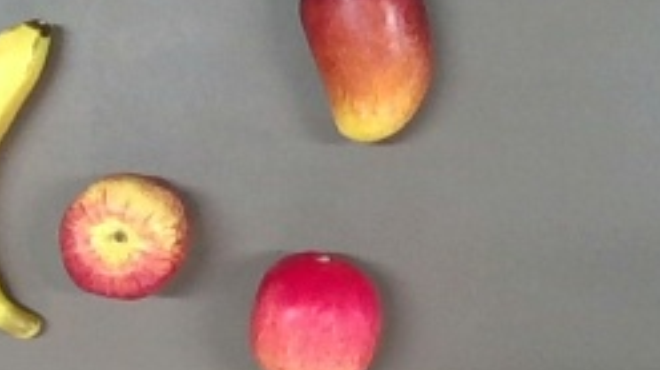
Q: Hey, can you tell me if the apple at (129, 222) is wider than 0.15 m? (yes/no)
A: no
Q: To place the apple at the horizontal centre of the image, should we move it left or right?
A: right
